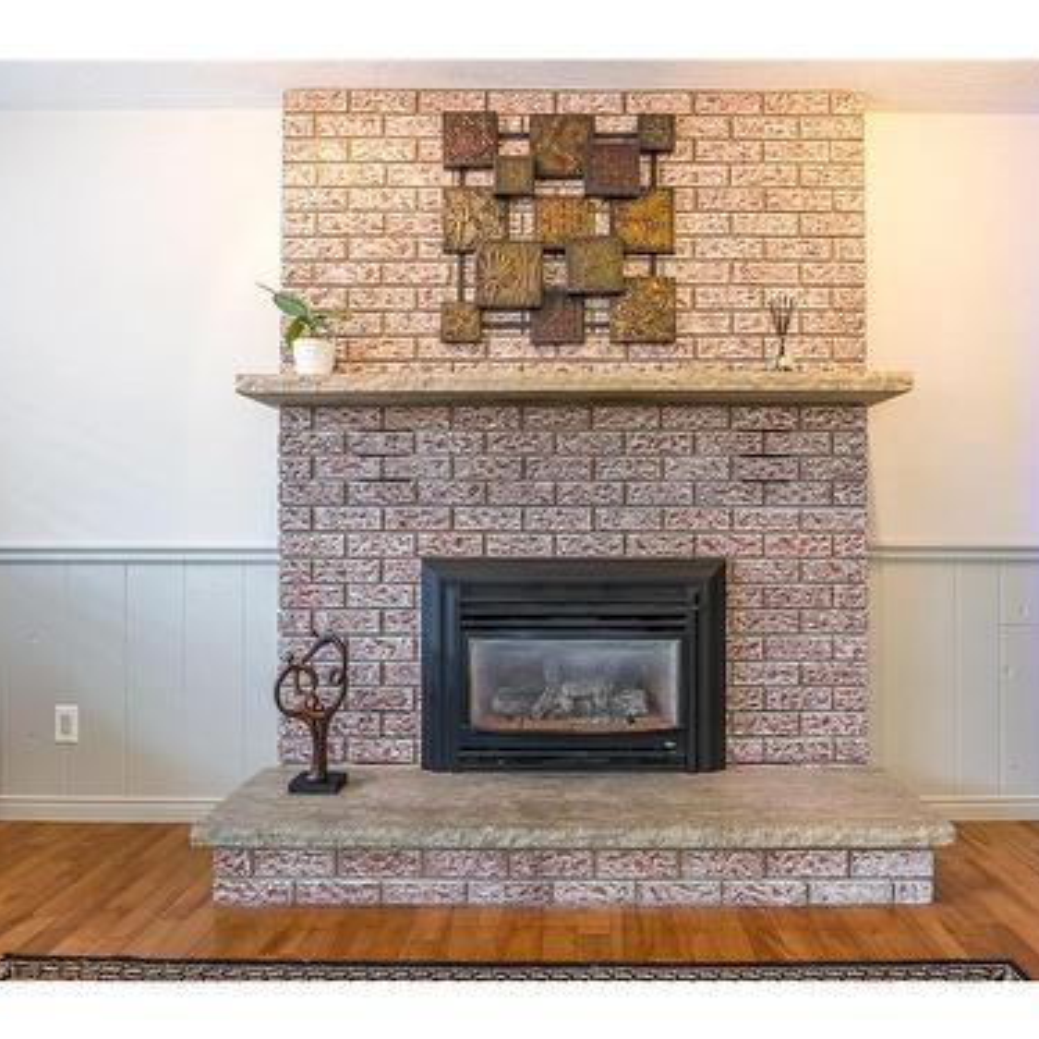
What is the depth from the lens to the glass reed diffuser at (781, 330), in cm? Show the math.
Edges: (780, 292), (780, 371)
True span across the view ≈ 23.6 cm
Span in pixels = 371 - 292 = 79 px
Focal length ≈ 970 px
Distance from the camera = focal length * true span / span in pixels = 970 * 23.6 / 79 = 289.8 cm
